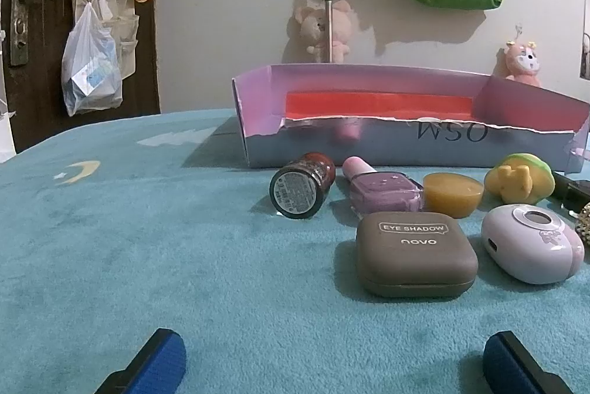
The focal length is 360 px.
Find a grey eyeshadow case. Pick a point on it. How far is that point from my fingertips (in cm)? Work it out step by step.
Where the fingertips would meet: at (331, 326), depth ≈ 13.1 cm
Grey eyeshadow case: at (409, 252), depth ≈ 13.7 cm
Forward = object depth - fingertip depth = 13.7 - 13.1 = 0.6 cm
Right of the fingertips ≈ 3.0 cm
Down from the fingertips ≈ -2.7 cm
Straight-line distance = √(forward² + right² + down²) = √(0.6² + 3.0² + (-2.7)²) = 4.1 cm
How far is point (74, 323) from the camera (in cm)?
11.6
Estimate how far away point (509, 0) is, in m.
1.064
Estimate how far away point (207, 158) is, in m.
0.295
